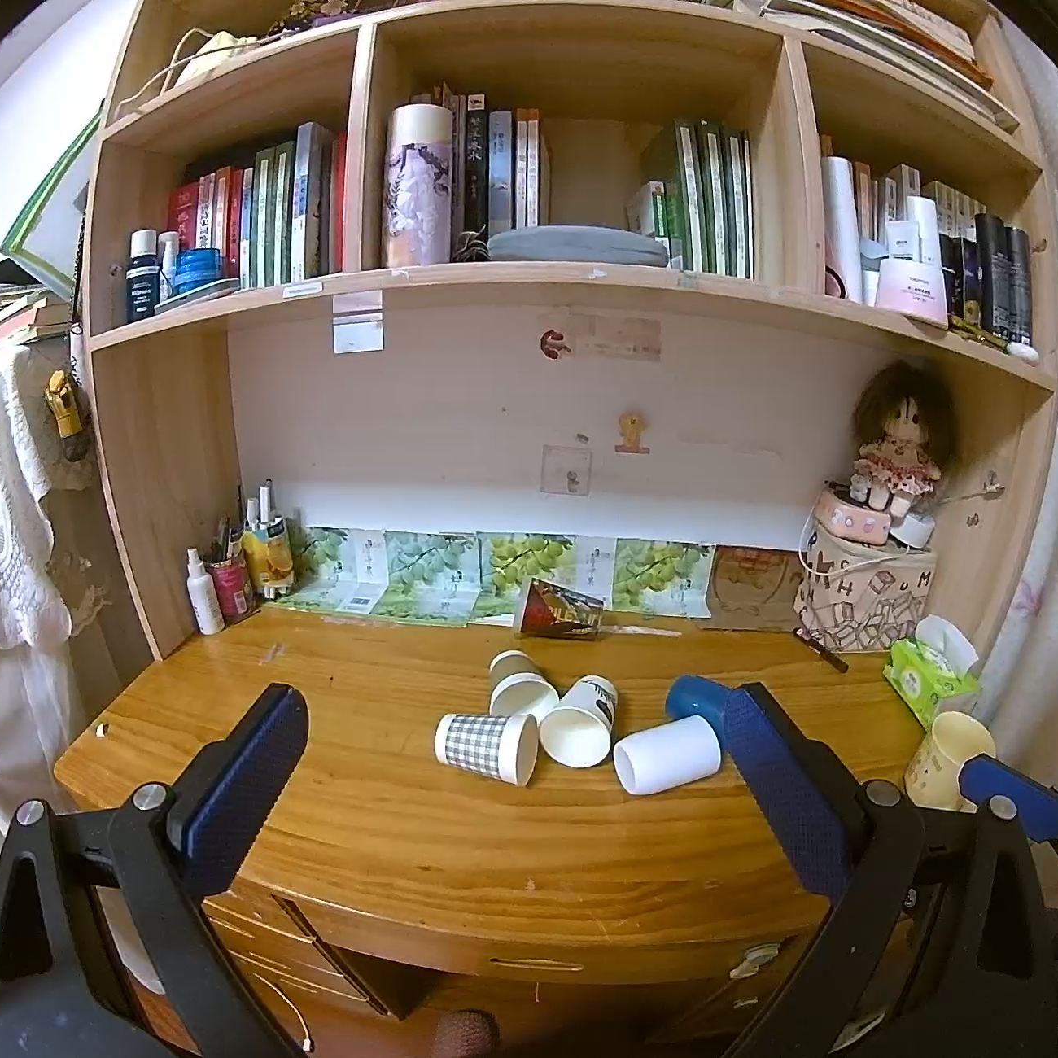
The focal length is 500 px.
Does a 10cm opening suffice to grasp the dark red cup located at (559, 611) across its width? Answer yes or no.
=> yes
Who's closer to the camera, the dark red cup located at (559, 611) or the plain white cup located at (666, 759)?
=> the plain white cup
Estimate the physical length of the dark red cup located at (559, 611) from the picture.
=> ~11cm
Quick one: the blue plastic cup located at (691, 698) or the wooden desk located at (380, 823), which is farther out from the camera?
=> the blue plastic cup
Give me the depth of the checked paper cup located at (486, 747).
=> ~42cm
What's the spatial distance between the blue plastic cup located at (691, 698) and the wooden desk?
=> ~33cm
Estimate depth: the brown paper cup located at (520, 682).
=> ~49cm
